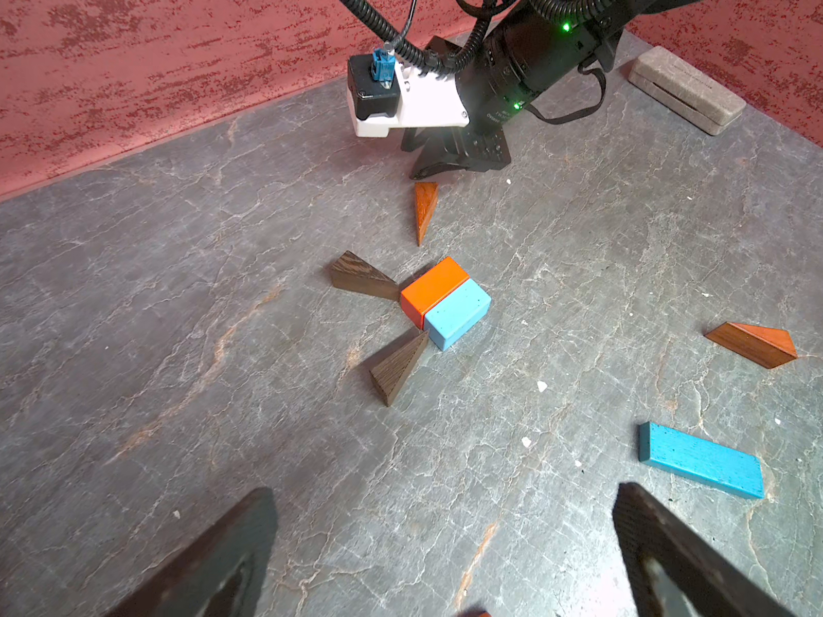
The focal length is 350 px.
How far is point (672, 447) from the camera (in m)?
0.28
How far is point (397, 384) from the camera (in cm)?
27.8
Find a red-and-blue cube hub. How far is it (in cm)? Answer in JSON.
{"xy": [444, 302], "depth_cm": 30.6}
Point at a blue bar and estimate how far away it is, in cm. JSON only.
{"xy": [700, 460], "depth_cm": 27.6}
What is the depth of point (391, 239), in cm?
37.0
